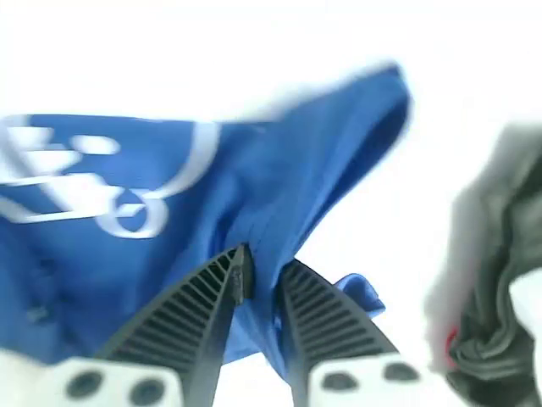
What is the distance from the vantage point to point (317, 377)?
0.244ft

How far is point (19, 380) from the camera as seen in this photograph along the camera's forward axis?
222 mm

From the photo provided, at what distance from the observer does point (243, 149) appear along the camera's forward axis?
0.164 meters

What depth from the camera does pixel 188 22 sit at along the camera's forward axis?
15.6cm

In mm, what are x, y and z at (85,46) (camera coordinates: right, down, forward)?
(-81, -66, 161)

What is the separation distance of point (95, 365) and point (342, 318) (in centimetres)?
5.7

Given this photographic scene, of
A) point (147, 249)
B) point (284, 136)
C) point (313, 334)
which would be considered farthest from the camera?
point (147, 249)

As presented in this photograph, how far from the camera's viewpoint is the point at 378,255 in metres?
0.192

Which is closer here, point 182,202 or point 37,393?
point 37,393

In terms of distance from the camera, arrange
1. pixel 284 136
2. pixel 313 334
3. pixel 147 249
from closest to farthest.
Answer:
pixel 313 334 < pixel 284 136 < pixel 147 249

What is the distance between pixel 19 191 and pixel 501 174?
0.219 metres

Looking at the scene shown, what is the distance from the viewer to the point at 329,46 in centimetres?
15.8

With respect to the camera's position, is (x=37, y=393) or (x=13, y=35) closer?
(x=37, y=393)

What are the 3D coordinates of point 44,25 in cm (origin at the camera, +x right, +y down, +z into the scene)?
(-9.7, -7.4, 15.8)

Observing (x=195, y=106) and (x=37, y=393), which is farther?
(x=195, y=106)

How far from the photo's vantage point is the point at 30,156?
17.2cm

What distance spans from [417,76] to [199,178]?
4.07 inches

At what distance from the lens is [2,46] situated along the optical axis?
0.530 feet

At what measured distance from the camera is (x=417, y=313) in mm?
203

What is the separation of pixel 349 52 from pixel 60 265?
166mm

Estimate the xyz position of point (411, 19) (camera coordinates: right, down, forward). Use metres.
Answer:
(0.053, -0.074, 0.153)

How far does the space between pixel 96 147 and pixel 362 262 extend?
0.136 meters
